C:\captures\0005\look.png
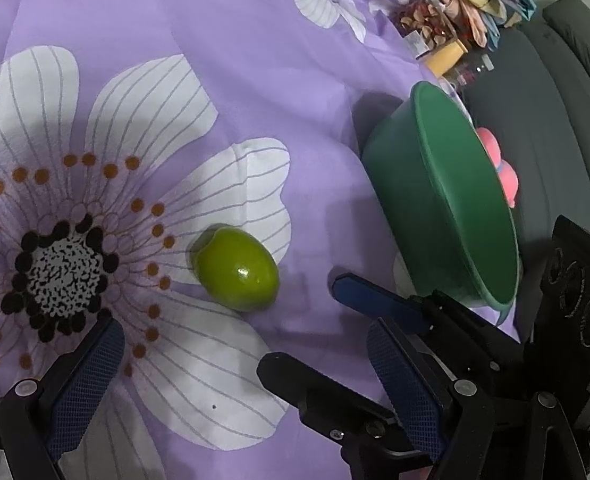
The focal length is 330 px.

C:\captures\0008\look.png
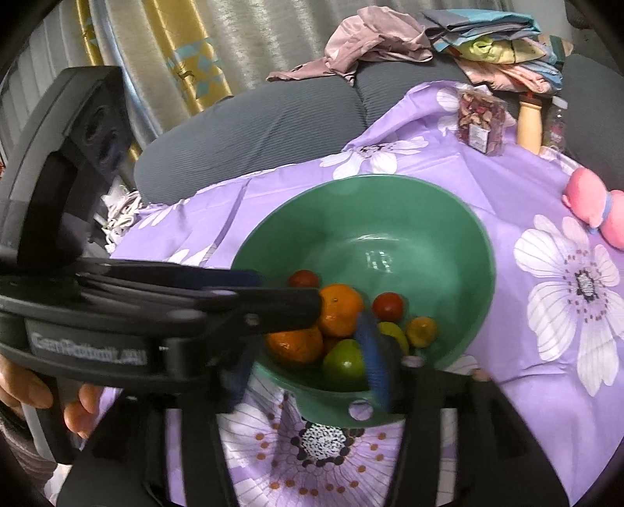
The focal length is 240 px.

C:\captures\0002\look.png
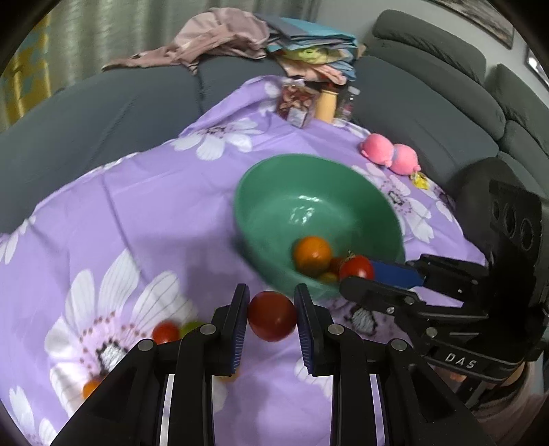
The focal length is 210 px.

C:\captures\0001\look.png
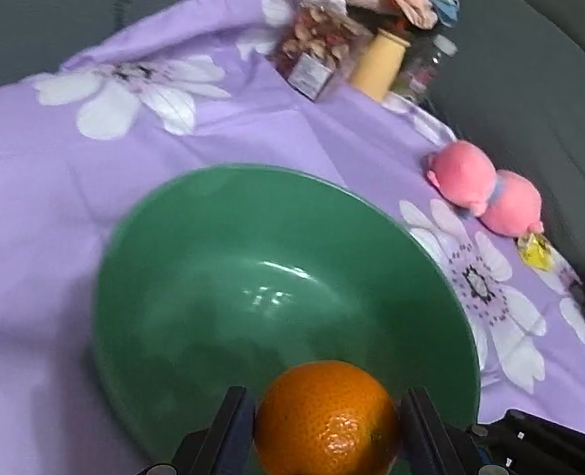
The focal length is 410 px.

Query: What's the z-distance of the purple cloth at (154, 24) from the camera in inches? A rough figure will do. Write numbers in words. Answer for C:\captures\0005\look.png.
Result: six inches
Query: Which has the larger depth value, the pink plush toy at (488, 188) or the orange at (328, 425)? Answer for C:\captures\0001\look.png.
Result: the pink plush toy
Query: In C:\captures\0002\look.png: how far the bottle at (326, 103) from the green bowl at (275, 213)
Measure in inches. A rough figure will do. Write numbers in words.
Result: twenty inches
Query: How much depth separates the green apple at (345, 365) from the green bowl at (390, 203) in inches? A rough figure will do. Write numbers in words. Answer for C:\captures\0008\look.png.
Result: three inches
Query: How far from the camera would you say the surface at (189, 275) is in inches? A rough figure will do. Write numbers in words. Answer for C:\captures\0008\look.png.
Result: five inches
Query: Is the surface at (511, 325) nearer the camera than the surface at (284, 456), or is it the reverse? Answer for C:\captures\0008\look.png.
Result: the surface at (284, 456)
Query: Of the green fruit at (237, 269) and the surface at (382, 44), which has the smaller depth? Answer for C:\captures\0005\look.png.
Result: the green fruit at (237, 269)
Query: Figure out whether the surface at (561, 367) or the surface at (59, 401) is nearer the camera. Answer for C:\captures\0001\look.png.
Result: the surface at (59, 401)
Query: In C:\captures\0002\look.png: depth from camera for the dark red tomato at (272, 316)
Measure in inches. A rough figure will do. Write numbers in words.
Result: four inches
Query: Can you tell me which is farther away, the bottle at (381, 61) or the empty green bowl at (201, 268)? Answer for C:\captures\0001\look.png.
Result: the bottle
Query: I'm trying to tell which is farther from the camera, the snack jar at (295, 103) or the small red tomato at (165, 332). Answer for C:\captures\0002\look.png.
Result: the snack jar
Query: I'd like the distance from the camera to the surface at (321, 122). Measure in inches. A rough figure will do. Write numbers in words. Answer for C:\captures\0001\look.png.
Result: twenty inches
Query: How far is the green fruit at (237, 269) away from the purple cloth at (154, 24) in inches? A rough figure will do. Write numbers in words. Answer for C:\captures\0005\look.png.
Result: seven inches
